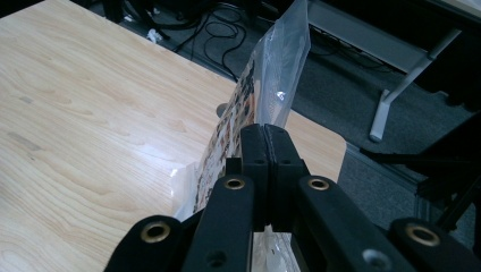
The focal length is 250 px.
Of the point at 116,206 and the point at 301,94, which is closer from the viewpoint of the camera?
the point at 116,206

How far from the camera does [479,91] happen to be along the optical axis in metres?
1.59

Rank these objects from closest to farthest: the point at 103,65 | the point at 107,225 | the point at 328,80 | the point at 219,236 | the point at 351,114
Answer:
the point at 219,236 < the point at 107,225 < the point at 103,65 < the point at 351,114 < the point at 328,80

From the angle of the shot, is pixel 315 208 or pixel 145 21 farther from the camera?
pixel 145 21

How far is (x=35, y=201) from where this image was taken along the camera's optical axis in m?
0.35

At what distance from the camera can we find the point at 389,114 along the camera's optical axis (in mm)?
1526

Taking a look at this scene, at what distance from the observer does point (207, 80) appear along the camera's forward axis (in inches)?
21.57

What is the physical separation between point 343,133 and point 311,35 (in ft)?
2.92

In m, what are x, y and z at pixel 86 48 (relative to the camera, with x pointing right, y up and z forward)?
(-0.335, 0.192, 0.535)

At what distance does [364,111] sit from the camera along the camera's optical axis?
1.50m

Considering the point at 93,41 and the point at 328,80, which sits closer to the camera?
the point at 93,41

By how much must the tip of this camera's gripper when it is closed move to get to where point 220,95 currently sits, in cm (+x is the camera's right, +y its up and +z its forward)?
(-5.0, 9.3, 41.7)

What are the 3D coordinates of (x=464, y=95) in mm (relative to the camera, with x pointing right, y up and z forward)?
(1521, 272, 1660)

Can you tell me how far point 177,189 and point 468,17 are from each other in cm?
128.8

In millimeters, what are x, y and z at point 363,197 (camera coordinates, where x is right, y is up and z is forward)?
(581, -292, 1156)

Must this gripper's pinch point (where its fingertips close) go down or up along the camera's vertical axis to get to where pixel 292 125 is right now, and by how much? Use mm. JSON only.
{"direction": "up", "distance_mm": 29}

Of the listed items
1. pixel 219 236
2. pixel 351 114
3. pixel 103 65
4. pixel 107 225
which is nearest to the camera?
pixel 219 236

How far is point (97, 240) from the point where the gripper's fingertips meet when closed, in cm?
33.5

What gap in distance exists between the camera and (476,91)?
1600mm

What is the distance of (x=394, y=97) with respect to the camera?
1.46 meters

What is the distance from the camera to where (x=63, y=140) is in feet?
1.34

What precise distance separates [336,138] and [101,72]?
509 mm

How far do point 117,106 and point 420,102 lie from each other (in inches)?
74.02

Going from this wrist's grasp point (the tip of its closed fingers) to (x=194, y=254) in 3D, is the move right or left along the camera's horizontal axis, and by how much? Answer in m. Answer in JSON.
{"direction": "left", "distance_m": 0.018}

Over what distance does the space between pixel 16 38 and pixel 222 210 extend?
68.6 centimetres

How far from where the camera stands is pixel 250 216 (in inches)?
2.39

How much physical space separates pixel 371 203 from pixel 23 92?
50.93 inches
